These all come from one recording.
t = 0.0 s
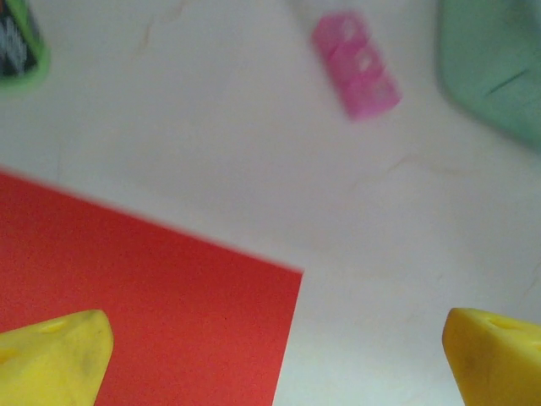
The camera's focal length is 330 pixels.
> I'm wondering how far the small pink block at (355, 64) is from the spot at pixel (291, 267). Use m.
0.164 metres
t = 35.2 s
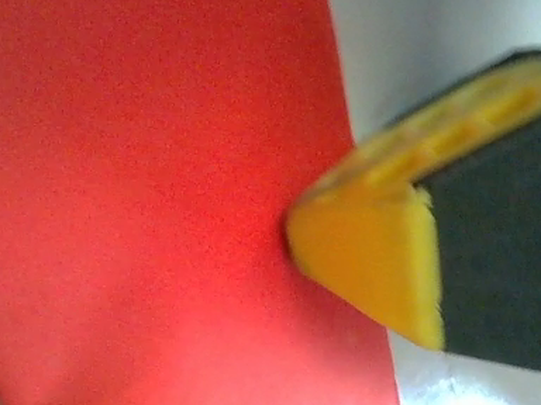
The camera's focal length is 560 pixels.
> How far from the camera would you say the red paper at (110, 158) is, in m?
0.099 metres
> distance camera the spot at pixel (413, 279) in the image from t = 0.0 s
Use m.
0.248 metres
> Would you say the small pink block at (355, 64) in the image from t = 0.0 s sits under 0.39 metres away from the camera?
Yes
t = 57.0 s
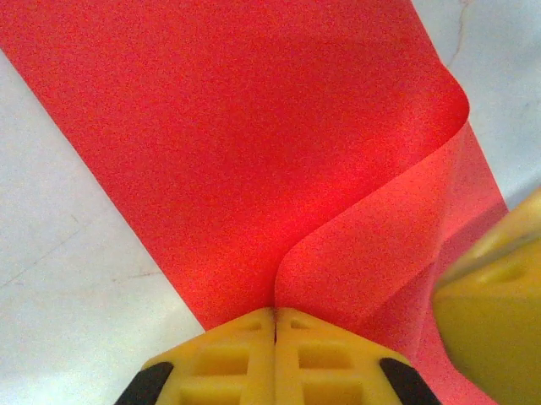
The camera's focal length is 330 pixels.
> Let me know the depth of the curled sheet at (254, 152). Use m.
0.090 metres
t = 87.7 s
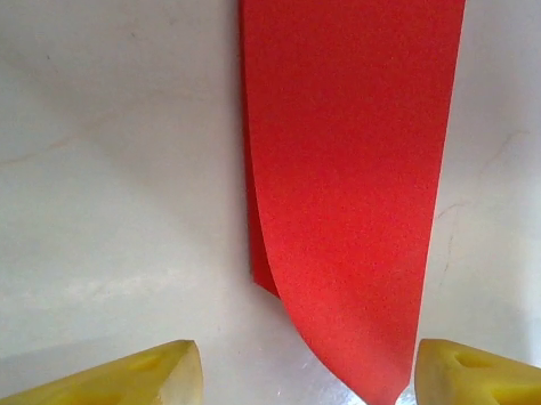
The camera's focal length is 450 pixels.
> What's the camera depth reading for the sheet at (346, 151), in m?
0.166 metres
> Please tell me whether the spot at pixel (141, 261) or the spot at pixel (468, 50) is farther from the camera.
The spot at pixel (468, 50)
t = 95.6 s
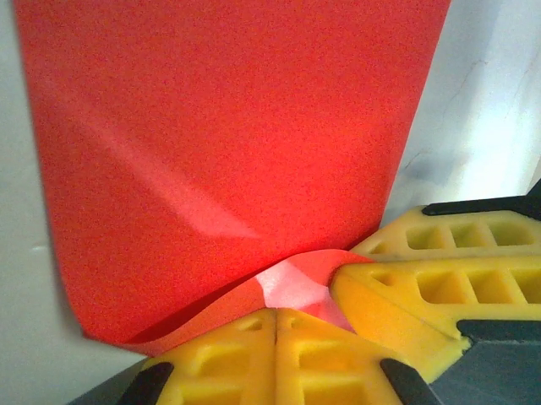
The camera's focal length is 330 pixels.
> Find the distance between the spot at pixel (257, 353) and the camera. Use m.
0.067 metres
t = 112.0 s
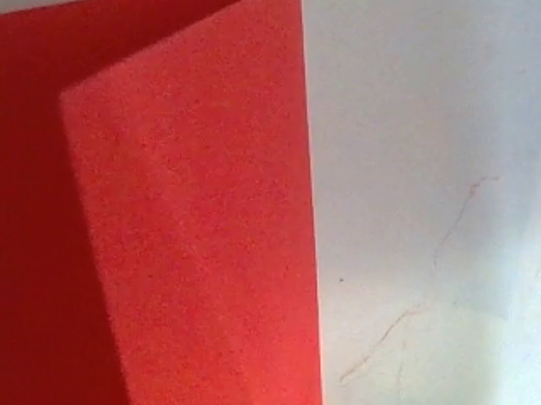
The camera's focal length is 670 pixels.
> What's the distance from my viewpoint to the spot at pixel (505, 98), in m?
0.224 metres
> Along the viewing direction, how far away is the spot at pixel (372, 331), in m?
0.179 metres
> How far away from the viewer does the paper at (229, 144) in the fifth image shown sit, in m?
0.062 metres
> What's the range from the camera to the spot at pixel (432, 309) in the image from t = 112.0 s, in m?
0.210 metres
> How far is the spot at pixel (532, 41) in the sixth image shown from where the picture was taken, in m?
0.231 metres
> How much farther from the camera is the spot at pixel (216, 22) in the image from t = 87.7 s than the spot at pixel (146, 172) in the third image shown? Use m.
0.040 metres
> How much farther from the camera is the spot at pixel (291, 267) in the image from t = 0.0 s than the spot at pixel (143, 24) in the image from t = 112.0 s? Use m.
0.121 metres
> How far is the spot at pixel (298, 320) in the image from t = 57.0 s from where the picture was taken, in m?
0.082 metres
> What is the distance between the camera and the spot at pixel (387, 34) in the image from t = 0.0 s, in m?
0.312 metres
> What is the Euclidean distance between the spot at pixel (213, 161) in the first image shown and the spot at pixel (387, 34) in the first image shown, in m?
0.218 metres
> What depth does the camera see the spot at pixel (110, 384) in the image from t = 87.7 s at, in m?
0.075 metres
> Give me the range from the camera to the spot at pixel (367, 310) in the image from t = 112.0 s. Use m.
0.174 metres
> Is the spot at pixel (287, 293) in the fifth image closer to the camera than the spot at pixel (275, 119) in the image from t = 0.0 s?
Yes
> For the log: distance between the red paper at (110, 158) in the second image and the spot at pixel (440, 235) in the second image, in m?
0.061 metres
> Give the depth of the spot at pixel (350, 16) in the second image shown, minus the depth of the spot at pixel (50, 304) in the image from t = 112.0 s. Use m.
0.044 metres
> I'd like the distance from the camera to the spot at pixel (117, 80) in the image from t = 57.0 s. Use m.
0.082 metres
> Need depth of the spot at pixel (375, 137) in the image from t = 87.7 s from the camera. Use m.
0.172 metres
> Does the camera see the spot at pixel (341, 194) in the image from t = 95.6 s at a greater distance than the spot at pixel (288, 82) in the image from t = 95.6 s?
Yes
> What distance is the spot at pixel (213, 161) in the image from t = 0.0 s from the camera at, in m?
0.222 metres
